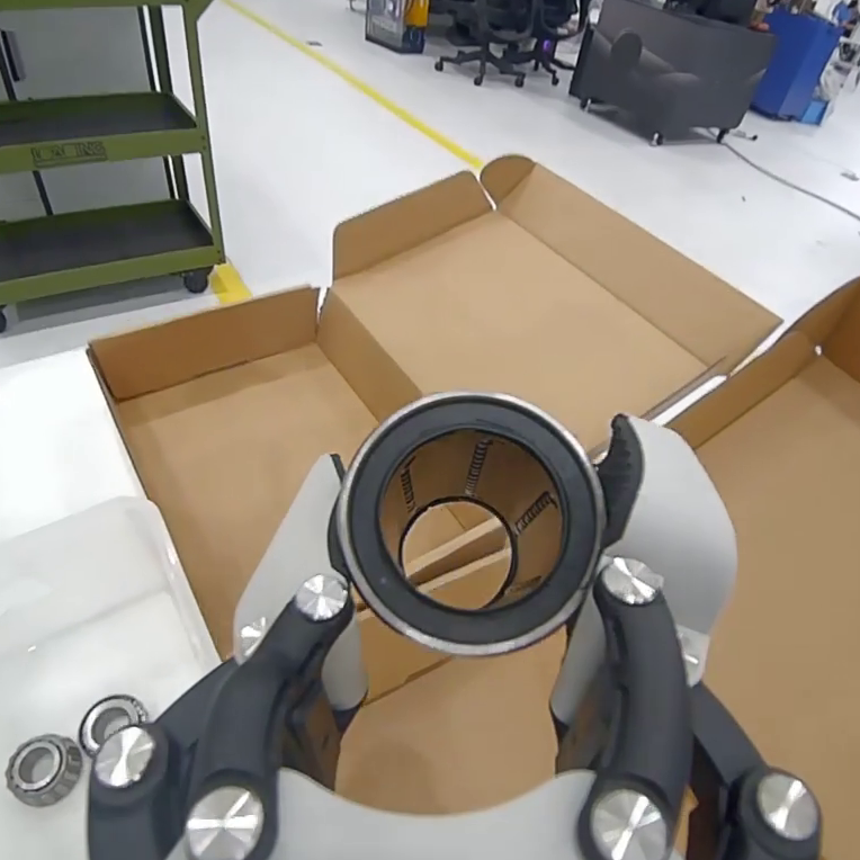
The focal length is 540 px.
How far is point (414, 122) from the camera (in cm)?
250.7
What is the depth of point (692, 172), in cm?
264.3
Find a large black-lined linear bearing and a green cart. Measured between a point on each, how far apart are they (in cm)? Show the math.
Large black-lined linear bearing: pixel (496, 455), depth: about 11.1 cm
Green cart: pixel (1, 265), depth: about 128.5 cm
Offset across the image: about 122.1 cm
Depth offset = 128.5 - 11.1 = 117.4 cm
Distance = sqrt(offset across the image^2 + depth offset^2) = sqrt(122.1^2 + 117.4^2) = 169.4 cm
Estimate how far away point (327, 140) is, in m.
2.25
